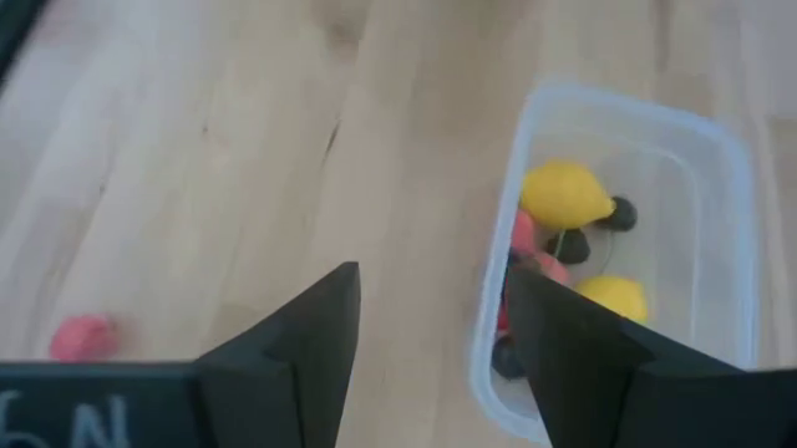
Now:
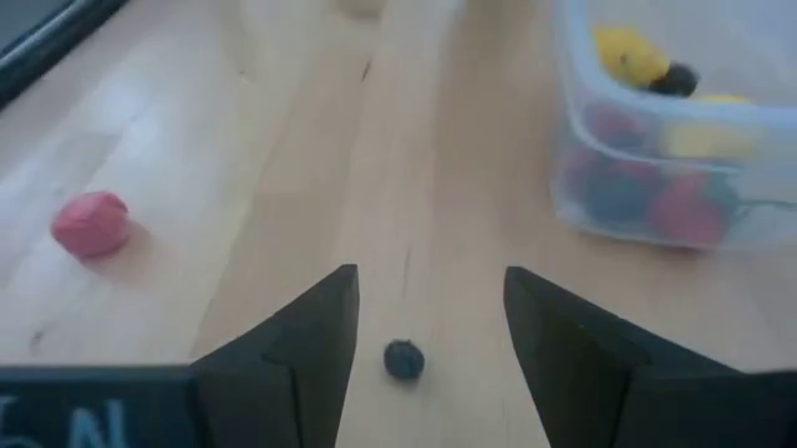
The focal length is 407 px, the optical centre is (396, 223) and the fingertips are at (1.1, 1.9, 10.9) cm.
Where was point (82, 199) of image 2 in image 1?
[72, 326]
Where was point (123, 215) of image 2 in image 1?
[110, 335]
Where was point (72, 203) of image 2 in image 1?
[64, 327]
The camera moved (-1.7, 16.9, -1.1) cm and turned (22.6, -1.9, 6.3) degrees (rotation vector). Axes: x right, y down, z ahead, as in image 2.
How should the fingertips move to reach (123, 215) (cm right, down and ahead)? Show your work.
Match in image 1: (110, 335)
Lens distortion: small
With the camera's turn undone = (110, 335) rotated by (-22.6, 1.9, -6.3) degrees = (91, 575)
Shift in y = 575 − 215 = 360 px
Pixels from centre = 575 − 223 = 352 px
Depth = (focal length × move down − pixels from centre × move ahead) / shift = (407 × 16.9 − 352 × (-1.1)) / 360 = (6878.3 − (-387.2)) / 360 = 7265.5 / 360 = 20.2 cm
Right of the camera ≈ -13.7 cm
Down from the camera ≈ -0.4 cm
Offset = (right, down, depth) − fingertips = (-13.7, -0.4, 20.2) − (1.1, 1.9, 10.9) = (-14.8, -2.3, 9.3) cm
Would closing now pinch that exact spot? no
